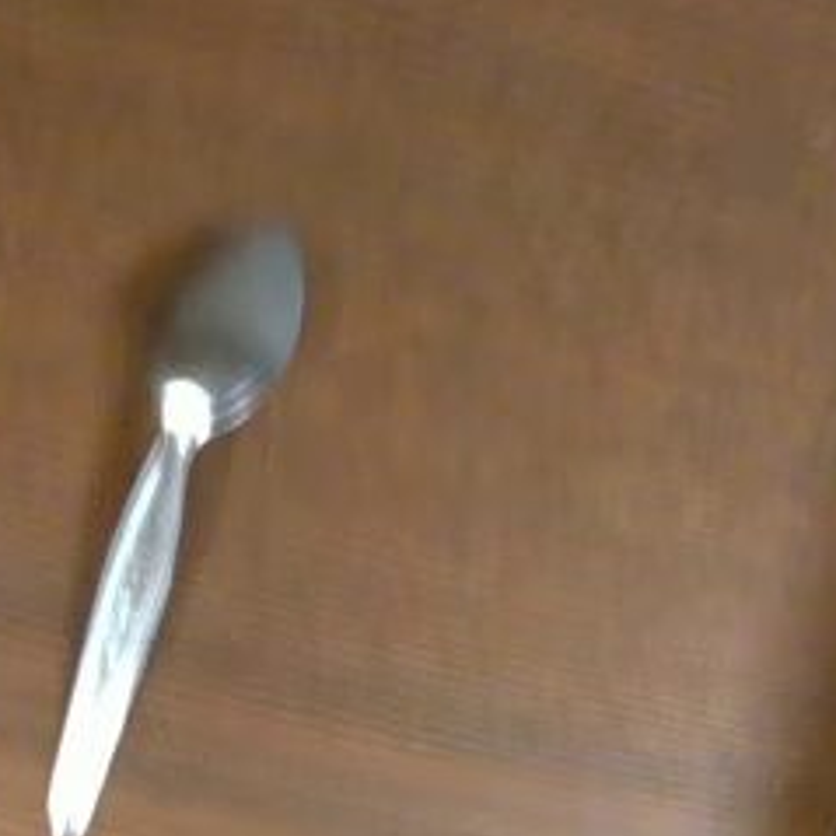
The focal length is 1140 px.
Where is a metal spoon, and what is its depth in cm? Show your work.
Pixel: (236, 313)
Edge pixels: (67, 712), (277, 227)
Span in the image = √((277 − 67)² + (712 − 227)²) = 529 px
Physical span ≈ 10.7 cm
Depth = focal length × physical span / span in the image = 1140 × 10.7 / 529 = 23.1 cm
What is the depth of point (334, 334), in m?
0.230
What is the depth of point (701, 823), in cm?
24.1
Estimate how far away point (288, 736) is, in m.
0.235
